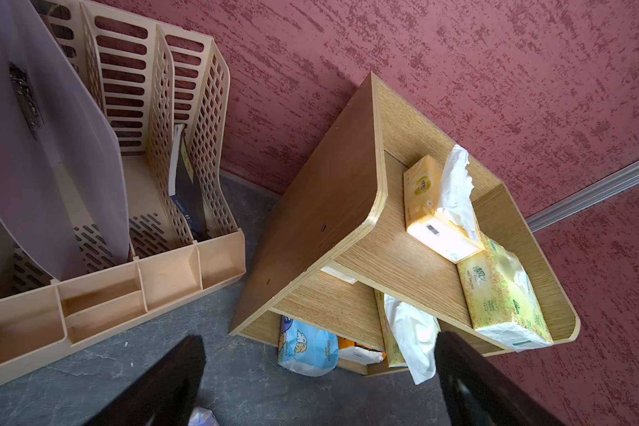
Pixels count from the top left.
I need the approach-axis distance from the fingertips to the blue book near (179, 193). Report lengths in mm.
Approximately 271 mm.

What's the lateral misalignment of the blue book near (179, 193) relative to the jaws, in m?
Left by 0.210 m.

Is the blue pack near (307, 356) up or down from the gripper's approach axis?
Down.

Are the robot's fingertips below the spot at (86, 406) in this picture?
No.

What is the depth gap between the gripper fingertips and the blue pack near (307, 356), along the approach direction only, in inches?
Approximately 8.5 in.

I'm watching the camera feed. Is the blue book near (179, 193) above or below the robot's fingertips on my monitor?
Above.

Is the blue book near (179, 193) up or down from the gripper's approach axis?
Down.

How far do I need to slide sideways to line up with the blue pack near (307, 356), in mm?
Left by 24 mm.

